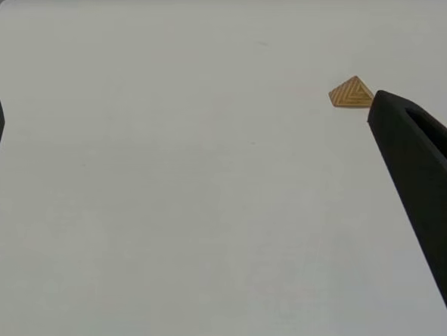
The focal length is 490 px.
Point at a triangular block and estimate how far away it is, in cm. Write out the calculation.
Pixel: (350, 93)
Endpoints: (336, 107), (368, 87)
Apparent size = √((368 - 336)² + (107 - 87)²) = 38 px
True size ≈ 3.8 cm
Depth = focal length × true size / apparent size = 490 × 3.8 / 38 = 49.0 cm
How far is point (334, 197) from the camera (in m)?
0.422
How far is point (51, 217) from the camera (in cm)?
41.0
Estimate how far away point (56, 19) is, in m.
0.673
